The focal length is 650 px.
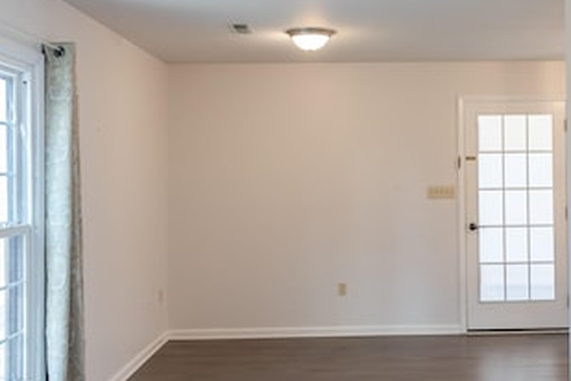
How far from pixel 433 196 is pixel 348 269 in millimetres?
994

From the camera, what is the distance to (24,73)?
3.49m

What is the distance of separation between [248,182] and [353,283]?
1305mm

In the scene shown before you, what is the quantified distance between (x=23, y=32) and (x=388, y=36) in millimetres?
2388

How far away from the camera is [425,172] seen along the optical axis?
5732mm

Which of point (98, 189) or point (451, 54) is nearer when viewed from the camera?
point (98, 189)

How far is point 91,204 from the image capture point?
419 centimetres

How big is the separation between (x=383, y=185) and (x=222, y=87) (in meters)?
1.68

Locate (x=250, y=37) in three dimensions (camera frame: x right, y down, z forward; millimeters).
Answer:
(-241, -1090, 4674)

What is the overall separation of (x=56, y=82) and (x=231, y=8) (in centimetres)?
104

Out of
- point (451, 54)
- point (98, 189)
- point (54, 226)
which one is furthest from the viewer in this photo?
point (451, 54)

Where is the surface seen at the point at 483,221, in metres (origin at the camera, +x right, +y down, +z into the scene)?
(1.77, 0.27, 5.69)

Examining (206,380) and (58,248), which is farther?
(206,380)

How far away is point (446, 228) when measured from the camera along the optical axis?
18.8 ft

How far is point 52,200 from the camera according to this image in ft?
11.6

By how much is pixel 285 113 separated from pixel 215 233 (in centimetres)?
124

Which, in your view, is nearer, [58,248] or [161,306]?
[58,248]

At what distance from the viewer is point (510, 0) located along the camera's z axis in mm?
3568

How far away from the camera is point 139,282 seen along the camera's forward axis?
5168 millimetres

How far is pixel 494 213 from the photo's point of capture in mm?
5666

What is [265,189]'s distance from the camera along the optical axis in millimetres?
5893

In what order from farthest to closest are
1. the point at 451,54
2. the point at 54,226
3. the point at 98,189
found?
1. the point at 451,54
2. the point at 98,189
3. the point at 54,226

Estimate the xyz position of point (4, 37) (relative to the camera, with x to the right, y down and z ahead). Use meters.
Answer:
(-1.29, -0.71, 3.18)
